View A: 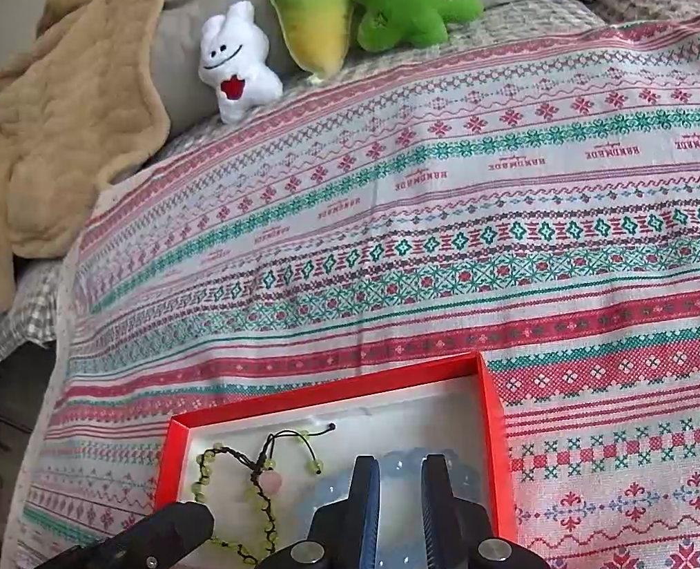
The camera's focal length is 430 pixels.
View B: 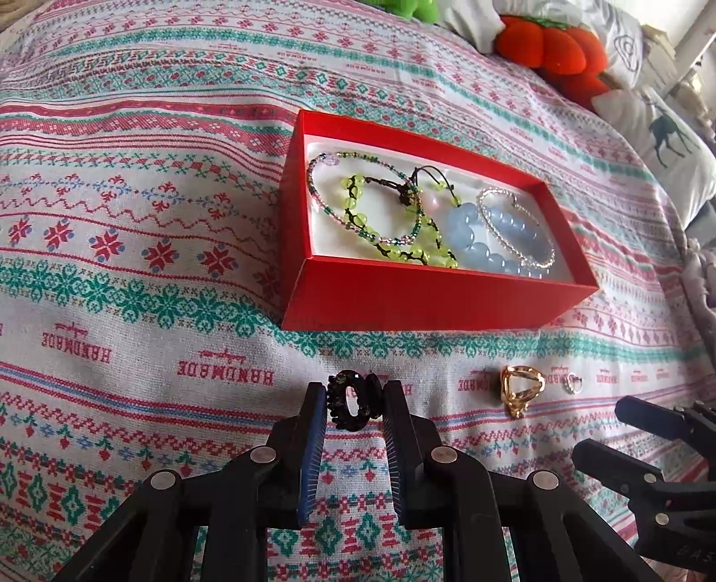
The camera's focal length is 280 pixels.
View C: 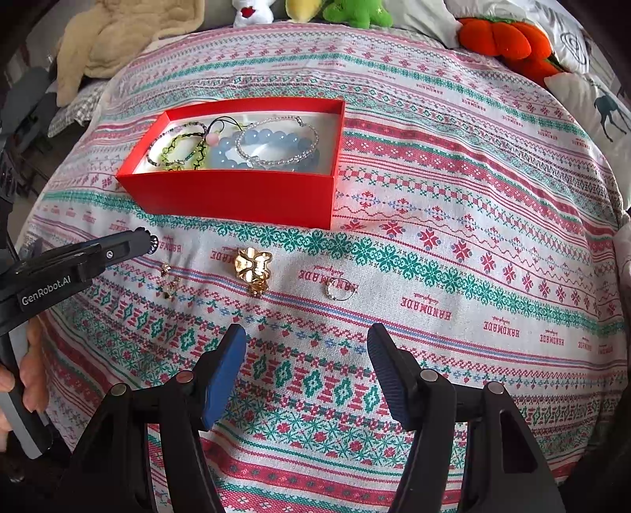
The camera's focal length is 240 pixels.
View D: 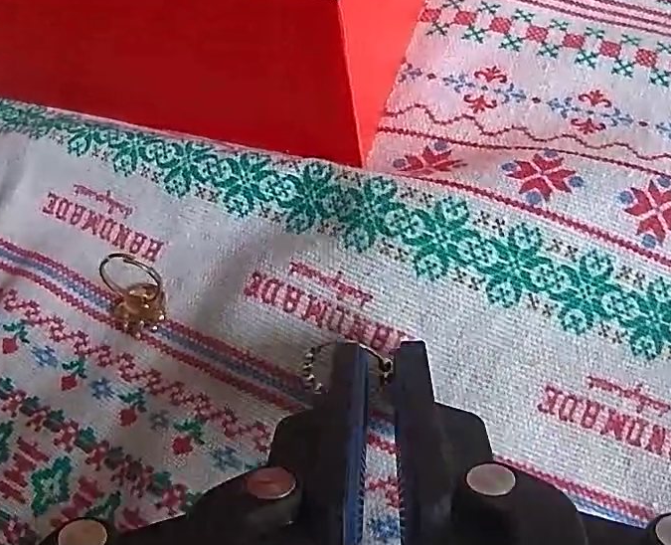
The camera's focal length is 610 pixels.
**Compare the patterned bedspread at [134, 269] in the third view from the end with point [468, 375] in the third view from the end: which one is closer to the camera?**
patterned bedspread at [134, 269] in the third view from the end

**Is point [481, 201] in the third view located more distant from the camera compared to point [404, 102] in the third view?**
No

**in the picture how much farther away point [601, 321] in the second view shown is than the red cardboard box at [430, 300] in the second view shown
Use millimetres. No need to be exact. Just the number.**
90

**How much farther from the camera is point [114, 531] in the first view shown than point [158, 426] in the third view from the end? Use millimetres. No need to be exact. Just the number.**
141

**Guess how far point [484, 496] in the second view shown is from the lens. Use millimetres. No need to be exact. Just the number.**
60

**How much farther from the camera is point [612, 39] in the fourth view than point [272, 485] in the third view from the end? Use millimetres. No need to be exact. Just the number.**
91

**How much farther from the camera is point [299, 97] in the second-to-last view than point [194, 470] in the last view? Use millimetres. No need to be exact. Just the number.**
40

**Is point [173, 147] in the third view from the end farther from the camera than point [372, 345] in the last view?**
Yes

